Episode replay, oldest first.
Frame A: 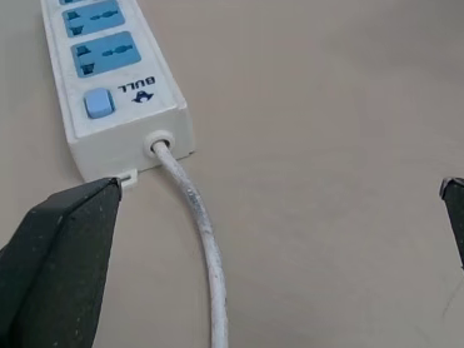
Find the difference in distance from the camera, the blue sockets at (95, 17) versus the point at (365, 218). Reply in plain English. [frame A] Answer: The gap is 6.1 cm.
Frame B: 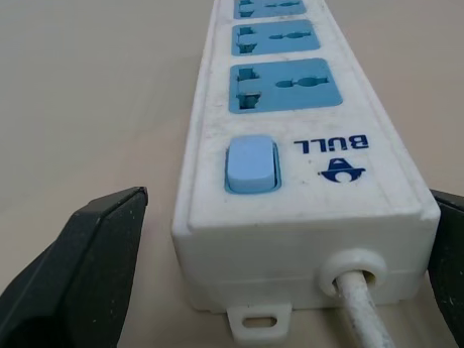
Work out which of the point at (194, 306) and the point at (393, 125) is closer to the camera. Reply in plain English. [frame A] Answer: The point at (194, 306), I think.
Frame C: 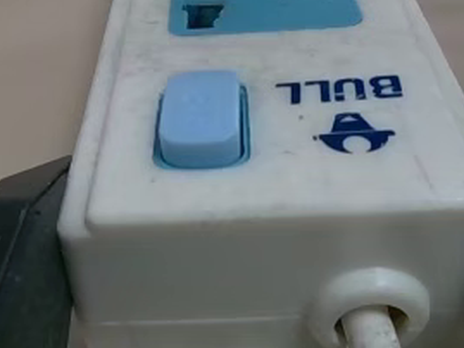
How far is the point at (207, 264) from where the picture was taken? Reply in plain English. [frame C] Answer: Its depth is about 8.4 cm.
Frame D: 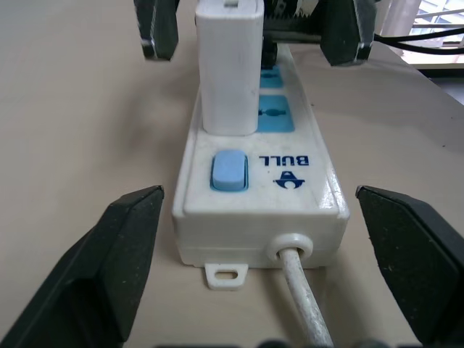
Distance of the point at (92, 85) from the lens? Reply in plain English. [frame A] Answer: Roughly 23.4 cm from the viewpoint.
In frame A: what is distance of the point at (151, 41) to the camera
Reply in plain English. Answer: Roughly 25.5 cm from the viewpoint.
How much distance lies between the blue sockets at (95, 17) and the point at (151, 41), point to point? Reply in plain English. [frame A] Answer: My estimate is 4.5 cm.
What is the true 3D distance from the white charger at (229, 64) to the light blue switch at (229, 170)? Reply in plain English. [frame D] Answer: My estimate is 3.8 cm.
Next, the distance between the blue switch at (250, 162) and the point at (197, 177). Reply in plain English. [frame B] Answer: About 1.2 cm.
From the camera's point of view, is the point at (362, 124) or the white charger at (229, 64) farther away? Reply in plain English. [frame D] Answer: The point at (362, 124) lies farther out.
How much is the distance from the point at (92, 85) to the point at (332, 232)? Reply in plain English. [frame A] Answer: Estimated: 13.1 cm.
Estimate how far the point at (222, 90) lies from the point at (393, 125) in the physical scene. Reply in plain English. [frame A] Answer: Roughly 9.5 cm in a straight line.
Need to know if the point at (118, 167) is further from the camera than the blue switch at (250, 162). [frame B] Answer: yes
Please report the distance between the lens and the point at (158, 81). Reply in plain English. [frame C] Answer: Looks like 10.2 cm.
